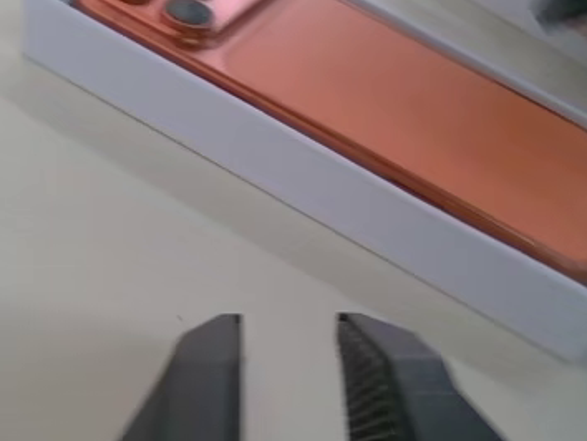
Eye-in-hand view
[request] Pixel column 443, row 436 closer than pixel column 388, row 232? Answer yes or no.
[reply] yes
[request] Which is further off, pixel column 320, row 42 or pixel column 169, row 237?
[reply] pixel column 320, row 42
[request] i need the depth for pixel column 584, row 246
[reply] about 181 mm
[request] How far is pixel column 388, row 232 located from pixel column 320, row 42?
[reply] about 70 mm
[request] I need the actual distance from pixel column 584, row 246 to pixel column 47, row 14, not the on-screen one.
[reply] about 160 mm
[request] What's the camera depth reading for pixel column 47, row 14?
[reply] about 183 mm
[request] i need the depth for pixel column 300, row 130
[reply] about 180 mm
[request] How much is the distance from pixel column 300, row 130 to pixel column 169, row 237?
[reply] about 47 mm
